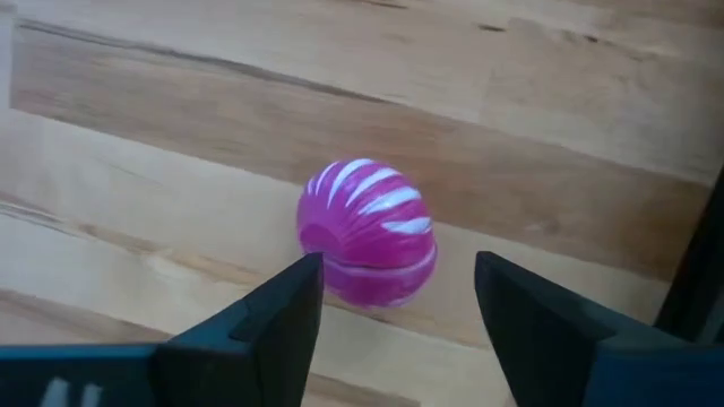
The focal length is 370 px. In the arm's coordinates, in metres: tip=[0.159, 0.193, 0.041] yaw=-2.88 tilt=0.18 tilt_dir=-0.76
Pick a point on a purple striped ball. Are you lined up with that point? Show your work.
Purple striped ball: pixel (368, 231)
Spot straight below the gripper: (404, 259)
Gap right in the picture ≈ -0.011 m
Gap up in the picture ≈ 0.009 m
Picture right, in the arm's axes = (cos(yaw), sin(yaw)) = (cos(-2.88), sin(-2.88)) = (-0.966, -0.259)
Picture up, in the arm's axes = (-sin(yaw), cos(yaw)) = (0.259, -0.966)
Move = gap right · picture right + gap up · picture up = -0.011 · (-0.966, -0.259) + 0.009 · (0.259, -0.966) = (0.013, -0.006) m
New position = tip + move = (0.159, 0.193) + (0.013, -0.006) = (0.172, 0.187) m
Length of the move = √(0.013² + (-0.006)²) = 0.014 m
Lined up (within 0.02 m)? 0.014 < 0.02, so yes
